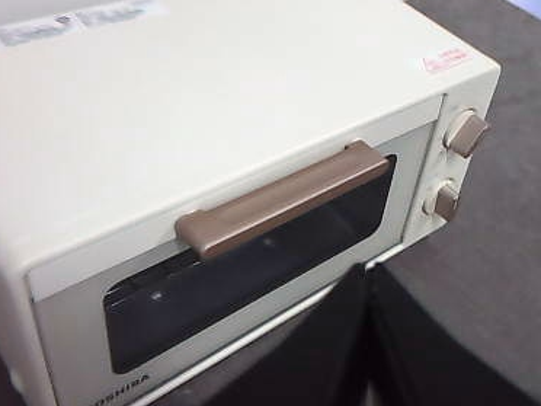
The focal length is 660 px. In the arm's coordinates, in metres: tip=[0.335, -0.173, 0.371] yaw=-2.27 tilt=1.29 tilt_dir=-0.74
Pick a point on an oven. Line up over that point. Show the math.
Oven: pixel (195, 115)
Spot straight below the gripper: below the image
Error right in the image: about -0.087 m
Error up in the image: about 0.256 m
Image right, in the arm's axes = (cos(yaw), sin(yaw)) = (cos(-2.27), sin(-2.27)) = (-0.644, -0.765)
Image up, in the arm's axes = (-sin(yaw), cos(yaw)) = (0.765, -0.644)
Move = error right * image right + error up * image up = -0.087 * (-0.644, -0.765) + 0.256 * (0.765, -0.644) = (0.252, -0.098) m
New position = tip + move = (0.335, -0.173) + (0.252, -0.098) = (0.587, -0.271) m
Distance to move = sqrt(0.252^2 + (-0.098)^2) = 0.270 m
Lined up already (within 0.02 m)? 0.270 >= 0.02, so no
